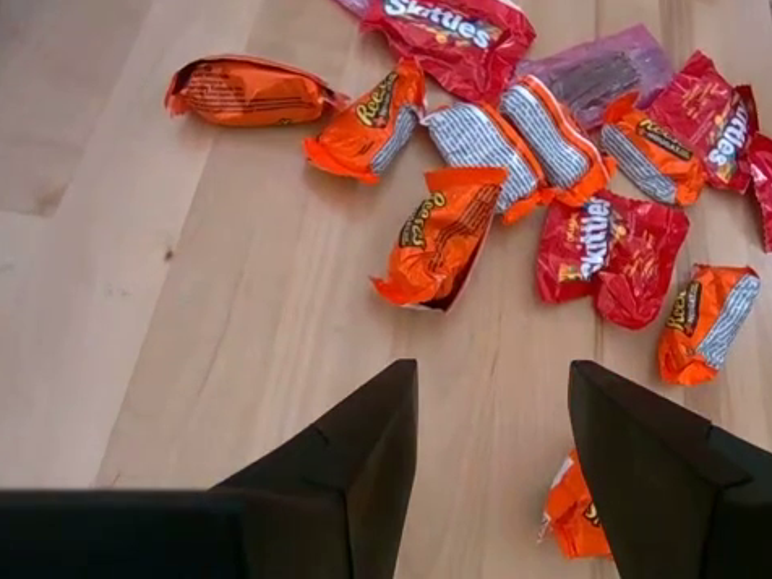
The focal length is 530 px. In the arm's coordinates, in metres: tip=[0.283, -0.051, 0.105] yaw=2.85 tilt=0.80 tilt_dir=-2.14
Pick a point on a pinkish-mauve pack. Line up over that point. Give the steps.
Pinkish-mauve pack: pixel (615, 65)
Spot straight below the gripper: (408, 449)
Gap right in the image ≈ 0.116 m
Gap up in the image ≈ 0.223 m
Image right, in the arm's axes = (cos(yaw), sin(yaw)) = (cos(2.85), sin(2.85)) = (-0.958, 0.287)
Image up, in the arm's axes = (-sin(yaw), cos(yaw)) = (-0.287, -0.958)
Move = gap right · image right + gap up · image up = 0.116 · (-0.958, 0.287) + 0.223 · (-0.287, -0.958) = (-0.175, -0.180) m
Target = tip + move = (0.283, -0.051) + (-0.175, -0.180) = (0.108, -0.231) m
Distance to move = √((-0.175)² + (-0.180)²) = 0.251 m
Lined up already (within 0.02 m)? 0.251 ≥ 0.02, so no
